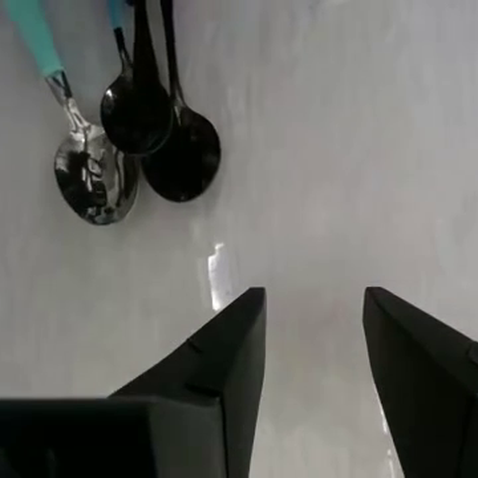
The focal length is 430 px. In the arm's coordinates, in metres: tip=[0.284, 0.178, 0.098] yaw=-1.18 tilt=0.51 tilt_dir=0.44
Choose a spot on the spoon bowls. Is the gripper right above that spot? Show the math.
Spoon bowls: at (146, 133)
Spot straight below the gripper: (313, 308)
Error right in the image ≈ -0.077 m
Error up in the image ≈ 0.079 m
Image right, in the arm's axes = (cos(yaw), sin(yaw)) = (cos(-1.18), sin(-1.18)) = (0.381, -0.925)
Image up, in the arm's axes = (-sin(yaw), cos(yaw)) = (0.925, 0.381)
Move = error right * image right + error up * image up = -0.077 * (0.381, -0.925) + 0.079 * (0.925, 0.381) = (0.044, 0.101) m
New position = tip + move = (0.284, 0.178) + (0.044, 0.101) = (0.328, 0.279) m
Length of the move = sqrt(0.044^2 + 0.101^2) = 0.110 m
Lined up (within 0.02 m)? 0.110 >= 0.02, so no
